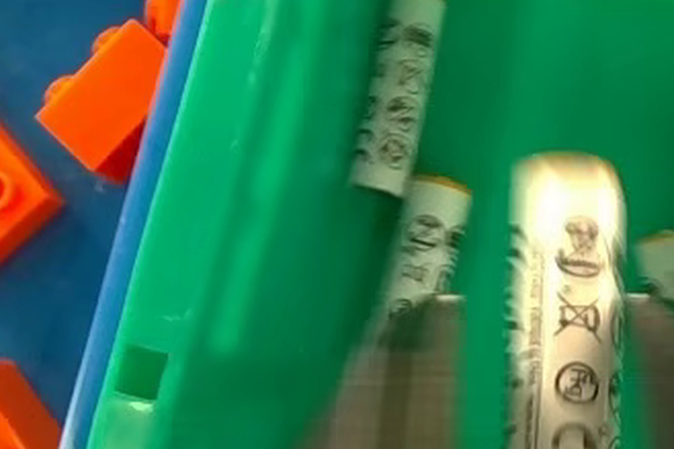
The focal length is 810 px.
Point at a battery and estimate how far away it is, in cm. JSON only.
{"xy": [566, 345], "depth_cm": 10.0}
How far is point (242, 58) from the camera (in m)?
0.120
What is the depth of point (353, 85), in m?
0.182
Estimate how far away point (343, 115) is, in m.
0.178
